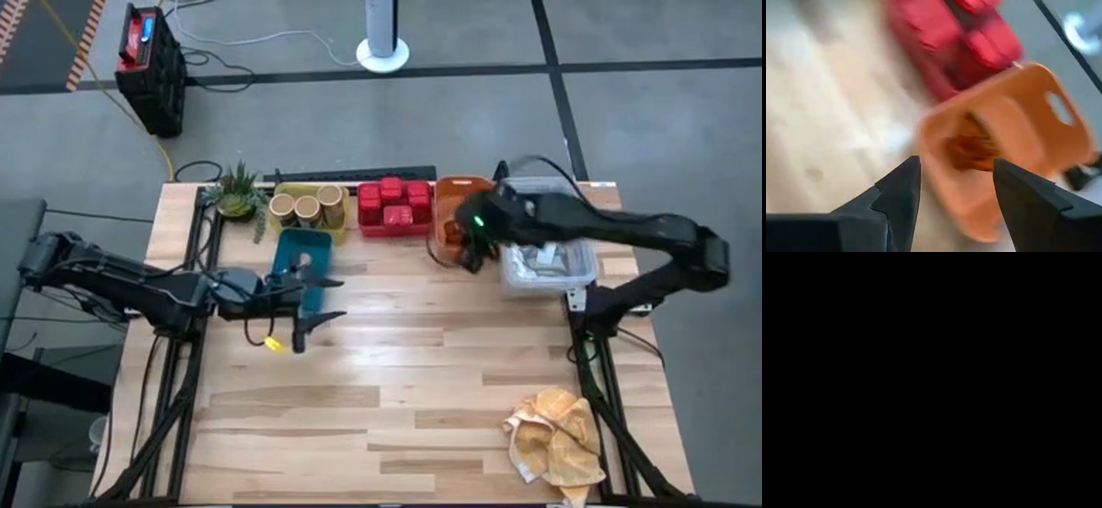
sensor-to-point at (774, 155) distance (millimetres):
239
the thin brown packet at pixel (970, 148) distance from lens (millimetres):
266
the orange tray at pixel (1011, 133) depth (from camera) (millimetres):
317
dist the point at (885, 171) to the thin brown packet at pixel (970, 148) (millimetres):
103
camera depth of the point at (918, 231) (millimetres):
264
